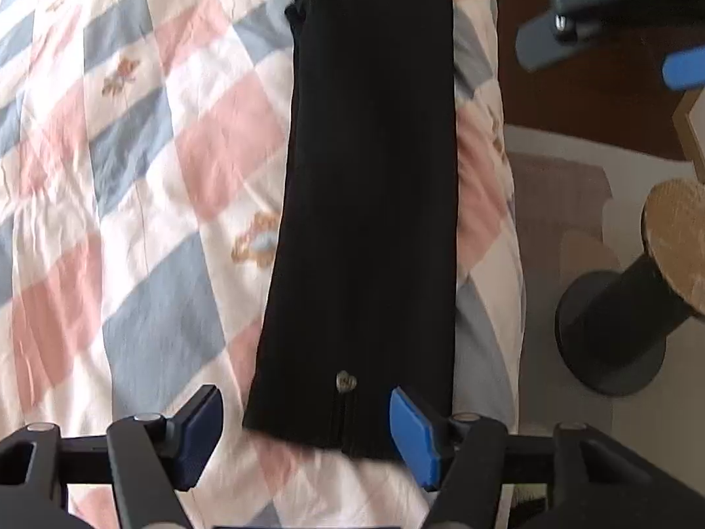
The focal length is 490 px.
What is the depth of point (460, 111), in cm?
51.0
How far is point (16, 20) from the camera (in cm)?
76.5
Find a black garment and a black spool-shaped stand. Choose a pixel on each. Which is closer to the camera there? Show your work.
Black garment: pixel (358, 322), depth ~ 40.4 cm
Black spool-shaped stand: pixel (696, 265), depth ~ 58.1 cm
Compare the depths: 40.4 < 58.1
Closer to the camera: black garment
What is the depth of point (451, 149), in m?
0.464
